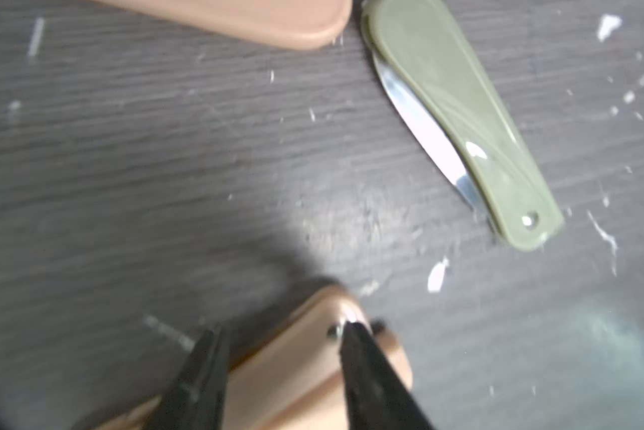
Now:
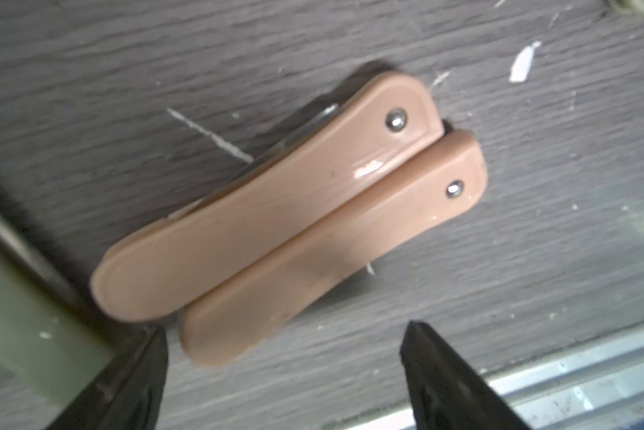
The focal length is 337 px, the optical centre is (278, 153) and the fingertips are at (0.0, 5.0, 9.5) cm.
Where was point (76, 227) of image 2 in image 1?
[40, 422]
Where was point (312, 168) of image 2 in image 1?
[265, 371]
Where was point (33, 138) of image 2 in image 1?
[18, 341]
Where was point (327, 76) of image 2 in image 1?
[282, 289]
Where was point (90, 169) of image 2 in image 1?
[64, 368]
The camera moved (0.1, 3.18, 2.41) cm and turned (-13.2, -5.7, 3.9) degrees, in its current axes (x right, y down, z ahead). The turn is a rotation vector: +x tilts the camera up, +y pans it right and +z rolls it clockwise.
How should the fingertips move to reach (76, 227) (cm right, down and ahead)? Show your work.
Same point in image 1: (40, 422)
Lens distortion: small, but non-square pixels can throw off triangulation
Depth by eye ~ 8.7 cm
Right of the camera = (x - centre x) * depth / focal length = (76 - 278) * 8.7 / 337 = -5.2 cm
Down from the camera = (y - centre y) * depth / focal length = (227 - 153) * 8.7 / 337 = 1.9 cm
From the fingertips = (right, down, depth) - fingertips = (-5.2, 1.9, 8.7) - (0.0, 5.0, 9.5) = (-5.2, -3.1, -0.8) cm
Between the fingers? no
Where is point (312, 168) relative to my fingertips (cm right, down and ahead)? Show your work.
Same point in image 1: (265, 371)
Lens distortion: small, but non-square pixels can throw off triangulation
Depth by eye ~ 8.5 cm
Right of the camera = (x - centre x) * depth / focal length = (312 - 278) * 8.5 / 337 = 0.9 cm
Down from the camera = (y - centre y) * depth / focal length = (168 - 153) * 8.5 / 337 = 0.4 cm
From the fingertips = (right, down, depth) - fingertips = (0.9, 0.4, 8.5) - (0.0, 5.0, 9.5) = (0.9, -4.6, -1.0) cm
Between the fingers? no
